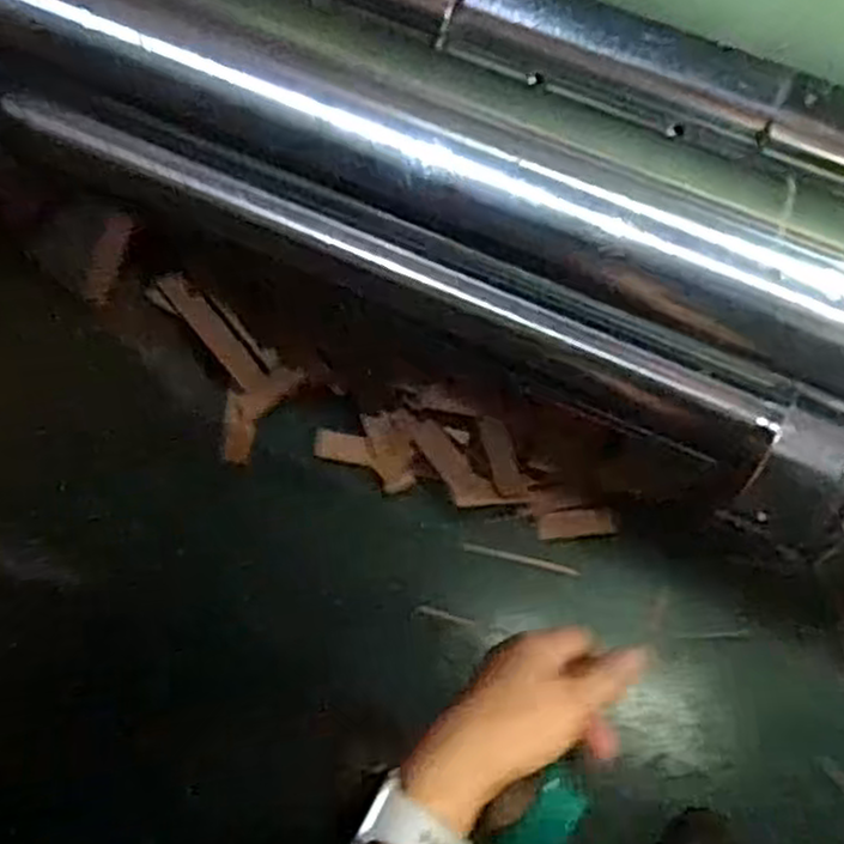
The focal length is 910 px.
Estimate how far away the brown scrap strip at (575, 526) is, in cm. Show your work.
Edges: (535, 528), (614, 519)
Real span ≈ 11.5 cm
Apparent span = √((614 − 535)² + (528 − 519)²) = 80 px
Distance from the camera = focal length × real span ÷ apparent span = 910 × 11.5 ÷ 80 = 130.8 cm
